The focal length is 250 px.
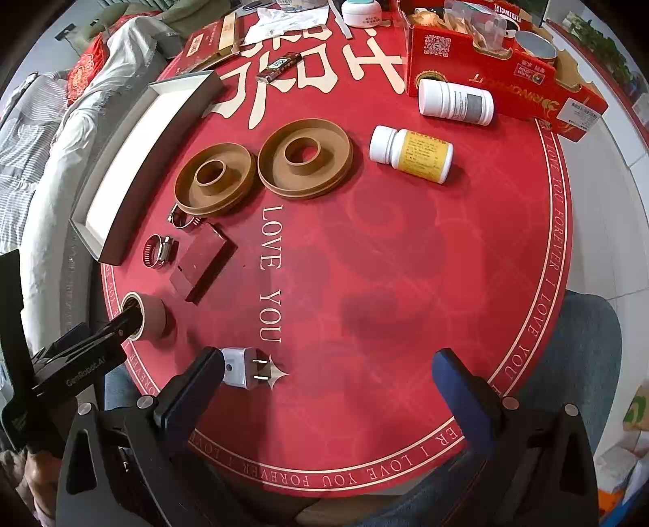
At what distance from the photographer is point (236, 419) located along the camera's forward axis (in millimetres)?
183

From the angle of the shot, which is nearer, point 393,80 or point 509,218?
point 509,218

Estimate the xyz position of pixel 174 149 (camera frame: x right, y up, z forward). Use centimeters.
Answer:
(-19.4, 16.3, 24.3)

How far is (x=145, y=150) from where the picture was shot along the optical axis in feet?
0.853

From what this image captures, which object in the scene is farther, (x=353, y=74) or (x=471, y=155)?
(x=353, y=74)

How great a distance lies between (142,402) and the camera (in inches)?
2.46

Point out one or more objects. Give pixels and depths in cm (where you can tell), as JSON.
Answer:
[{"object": "red carton", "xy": [503, 73]}, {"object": "white plug", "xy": [243, 367], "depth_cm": 16.9}]

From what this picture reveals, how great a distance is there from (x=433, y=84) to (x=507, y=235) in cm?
14.9

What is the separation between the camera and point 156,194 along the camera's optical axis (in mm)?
239

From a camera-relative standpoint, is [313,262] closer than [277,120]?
Yes

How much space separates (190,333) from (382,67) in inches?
14.08

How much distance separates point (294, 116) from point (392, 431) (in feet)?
0.998

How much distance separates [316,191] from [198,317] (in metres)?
0.151

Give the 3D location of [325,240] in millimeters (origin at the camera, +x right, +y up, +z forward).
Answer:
(-2, 29, 193)

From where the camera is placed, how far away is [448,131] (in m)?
0.190

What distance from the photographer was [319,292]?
188mm

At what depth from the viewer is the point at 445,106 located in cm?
16.7

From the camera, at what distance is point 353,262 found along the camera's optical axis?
187 millimetres
